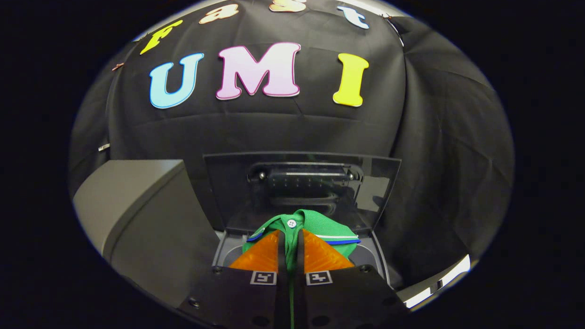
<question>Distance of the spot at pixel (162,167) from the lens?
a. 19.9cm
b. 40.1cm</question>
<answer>a</answer>
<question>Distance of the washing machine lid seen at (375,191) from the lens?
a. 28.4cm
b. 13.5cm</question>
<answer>a</answer>
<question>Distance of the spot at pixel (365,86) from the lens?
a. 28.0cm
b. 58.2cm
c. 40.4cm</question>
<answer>b</answer>
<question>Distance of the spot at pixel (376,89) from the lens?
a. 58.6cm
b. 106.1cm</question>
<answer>a</answer>
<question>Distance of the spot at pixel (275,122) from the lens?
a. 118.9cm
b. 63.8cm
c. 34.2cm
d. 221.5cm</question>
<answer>b</answer>
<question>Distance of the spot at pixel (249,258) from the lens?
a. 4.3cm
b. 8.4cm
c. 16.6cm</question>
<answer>b</answer>
